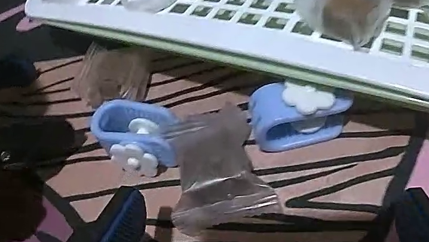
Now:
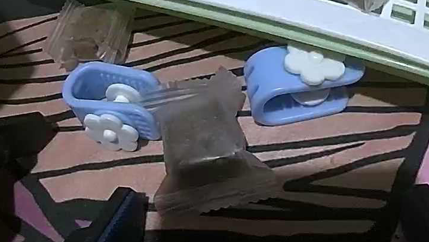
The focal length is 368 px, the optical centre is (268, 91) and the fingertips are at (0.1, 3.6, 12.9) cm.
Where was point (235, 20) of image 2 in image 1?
[238, 61]
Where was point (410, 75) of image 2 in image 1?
[397, 102]
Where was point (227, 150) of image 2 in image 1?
[235, 173]
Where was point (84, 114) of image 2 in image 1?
[110, 145]
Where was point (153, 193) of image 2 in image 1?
[170, 211]
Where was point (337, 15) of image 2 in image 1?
[328, 53]
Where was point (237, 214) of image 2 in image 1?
[243, 227]
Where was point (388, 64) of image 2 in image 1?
[375, 94]
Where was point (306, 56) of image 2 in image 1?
[301, 89]
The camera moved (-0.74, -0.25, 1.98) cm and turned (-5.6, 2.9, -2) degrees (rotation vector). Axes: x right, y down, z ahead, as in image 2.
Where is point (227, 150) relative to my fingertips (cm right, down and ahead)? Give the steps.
Same point in image 1: (235, 173)
Lens distortion: small
With the camera's turn undone = (235, 173) rotated by (5.6, -2.9, 2) degrees = (215, 135)
Shift in y = 135 - 150 = -15 px
Pixels from centre = 135 - 91 = 44 px
Depth = (focal length × move down - pixels from centre × move ahead) / shift = (368 × (-0.25) - 44 × 1.98) / (-15) = (-92 - 87.12) / (-15) = -179.12 / (-15) = 11.9 cm
Right of the camera = (x - centre x) × depth / focal length = (227 - 268) × 11.9 / 368 = -1.3 cm
Down from the camera = (y - centre y) × depth / focal length = (150 - 91) × 11.9 / 368 = 1.9 cm
Offset = (right, down, depth) - fingertips = (-1.3, 1.9, 11.9) - (0.1, 3.6, 12.9) = (-1.4, -1.7, -1.0) cm
Between the fingers? no
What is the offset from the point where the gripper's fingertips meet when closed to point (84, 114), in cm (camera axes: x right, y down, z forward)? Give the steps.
Same point in image 1: (110, 145)
Lens distortion: too large to triangulate
Depth ≈ 12.4 cm
Right of the camera ≈ -6.8 cm
Down from the camera ≈ 0.9 cm
Offset = (right, down, depth) - fingertips = (-6.8, 0.9, 12.4) - (0.1, 3.6, 12.9) = (-6.9, -2.7, -0.5) cm
Between the fingers? no
